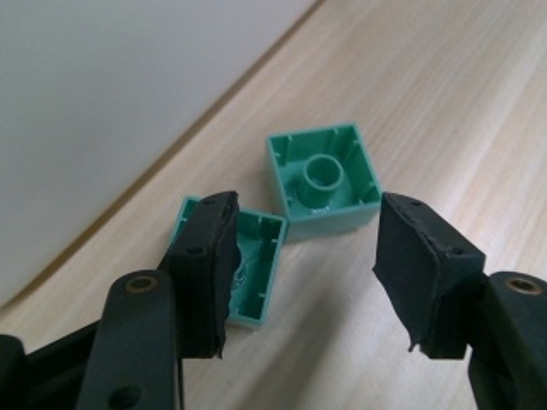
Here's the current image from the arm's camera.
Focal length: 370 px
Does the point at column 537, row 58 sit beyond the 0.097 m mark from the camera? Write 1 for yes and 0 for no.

1

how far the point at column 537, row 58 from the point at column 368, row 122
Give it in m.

about 0.098 m

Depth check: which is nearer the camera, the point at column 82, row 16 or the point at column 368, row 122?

the point at column 82, row 16

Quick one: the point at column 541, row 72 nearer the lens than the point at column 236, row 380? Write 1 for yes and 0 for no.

0

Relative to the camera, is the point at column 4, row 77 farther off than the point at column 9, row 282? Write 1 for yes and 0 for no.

0

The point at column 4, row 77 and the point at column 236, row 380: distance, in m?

about 0.097 m

